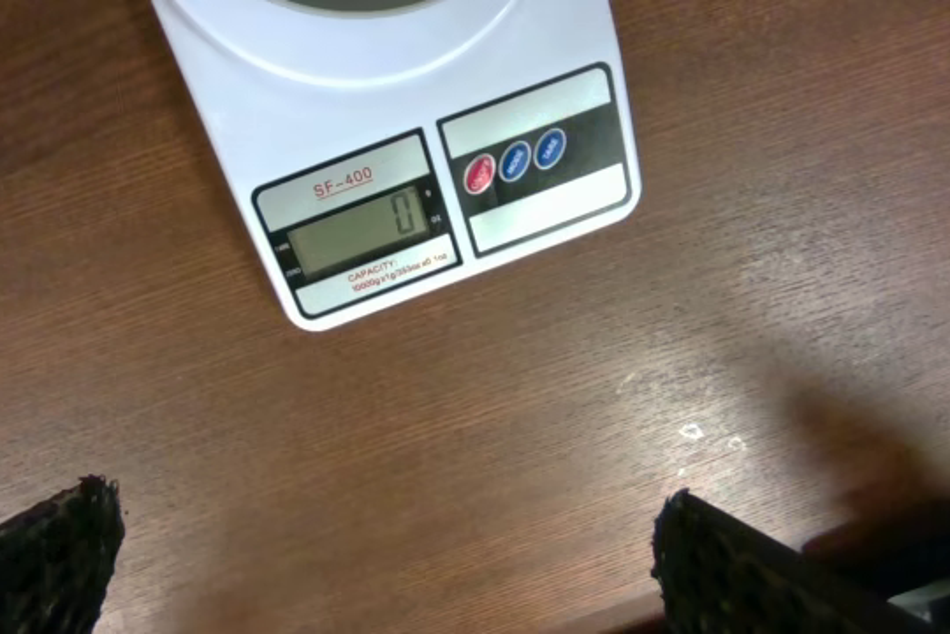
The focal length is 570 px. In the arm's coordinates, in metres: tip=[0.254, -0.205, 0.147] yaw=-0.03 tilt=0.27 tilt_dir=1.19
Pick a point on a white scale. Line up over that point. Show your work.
White scale: pixel (419, 122)
Where the gripper would land: (363, 321)
Offset right in the picture ≈ 0.021 m
Offset up in the picture ≈ 0.080 m
Picture right, in the arm's axes = (cos(yaw), sin(yaw)) = (cos(-0.03), sin(-0.03)) = (1.000, -0.030)
Picture up, in the arm's axes = (-sin(yaw), cos(yaw)) = (0.030, 1.000)
Move = offset right × picture right + offset up × picture up = 0.021 × (1.000, -0.030) + 0.080 × (0.030, 1.000) = (0.023, 0.079) m
Target = tip + move = (0.254, -0.205) + (0.023, 0.079) = (0.277, -0.126) m
Distance to move = √(0.023² + 0.079²) = 0.082 m
Already lined up (within 0.02 m)? 0.082 ≥ 0.02, so no
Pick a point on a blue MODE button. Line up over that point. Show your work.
Blue MODE button: pixel (551, 143)
Where the gripper would land: (363, 321)
Offset right in the picture ≈ 0.073 m
Offset up in the picture ≈ 0.073 m
Picture right, in the arm's axes = (cos(yaw), sin(yaw)) = (cos(-0.03), sin(-0.03)) = (1.000, -0.030)
Picture up, in the arm's axes = (-sin(yaw), cos(yaw)) = (0.030, 1.000)
Move = offset right × picture right + offset up × picture up = 0.073 × (1.000, -0.030) + 0.073 × (0.030, 1.000) = (0.075, 0.071) m
Target = tip + move = (0.254, -0.205) + (0.075, 0.071) = (0.329, -0.134) m
Distance to move = √(0.075² + 0.071²) = 0.103 m
Already lined up (within 0.02 m)? 0.103 ≥ 0.02, so no
